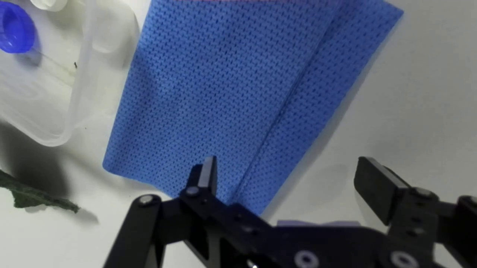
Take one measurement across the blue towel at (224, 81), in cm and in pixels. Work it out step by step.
Physical size ≈ 14.0 cm
Edge pixels: (134, 53), (332, 115)
Size in pixels = sqrt((332 - 134)^2 + (115 - 53)^2) = 207 px
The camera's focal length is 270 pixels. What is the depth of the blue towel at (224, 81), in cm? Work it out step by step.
Distance = focal length * physical size / size in pixels = 270 * 14.0 / 207 = 18.3 cm
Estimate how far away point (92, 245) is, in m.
0.302
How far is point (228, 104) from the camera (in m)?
0.185
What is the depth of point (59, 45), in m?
0.229
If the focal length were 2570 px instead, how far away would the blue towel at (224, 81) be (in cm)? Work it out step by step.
Distance = focal length * physical size / size in pixels = 2570 * 14.0 / 207 = 173.8 cm
